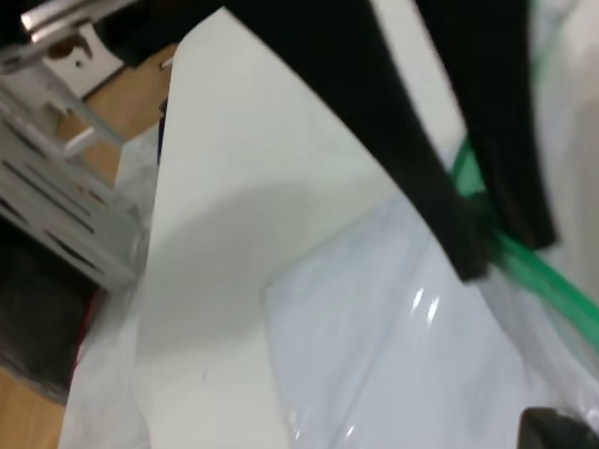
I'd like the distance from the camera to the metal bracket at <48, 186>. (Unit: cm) 108.6 cm
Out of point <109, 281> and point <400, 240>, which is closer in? point <400, 240>
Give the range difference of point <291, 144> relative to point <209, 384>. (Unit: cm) 8.3 cm
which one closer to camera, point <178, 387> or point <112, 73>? point <178, 387>
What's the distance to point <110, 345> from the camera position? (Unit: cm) 108.6 cm
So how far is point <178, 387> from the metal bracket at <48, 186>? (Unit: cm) 73.6 cm
